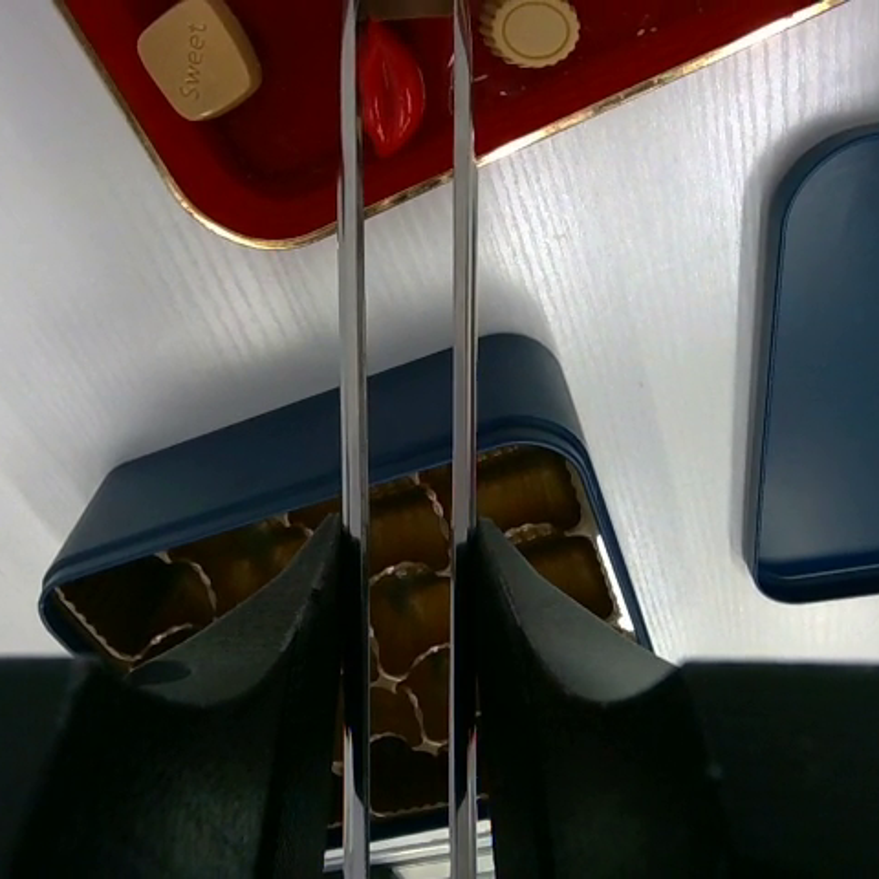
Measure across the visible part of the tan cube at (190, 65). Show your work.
Real size ≈ 2.6 cm
Endpoints: (158, 87), (242, 31)
Size in pixels = √((242 - 158)² + (87 - 31)²) = 101 px
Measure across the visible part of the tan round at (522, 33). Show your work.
Real size ≈ 2.3 cm
Endpoints: (484, 33), (579, 33)
Size in pixels = 579 - 484 = 95 px
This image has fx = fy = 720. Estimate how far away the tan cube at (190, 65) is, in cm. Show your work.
Depth = focal length · real size / size in pixels = 720 · 2.6 / 101 = 18.5 cm
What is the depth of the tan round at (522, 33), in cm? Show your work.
Depth = focal length · real size / size in pixels = 720 · 2.3 / 95 = 17.4 cm
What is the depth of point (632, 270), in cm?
22.5
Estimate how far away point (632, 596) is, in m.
0.234
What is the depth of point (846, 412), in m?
0.254
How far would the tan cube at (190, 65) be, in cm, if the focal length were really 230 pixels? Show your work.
Depth = focal length · real size / size in pixels = 230 · 2.6 / 101 = 5.9 cm
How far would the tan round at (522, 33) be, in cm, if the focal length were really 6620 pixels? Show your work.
Depth = focal length · real size / size in pixels = 6620 · 2.3 / 95 = 160.3 cm
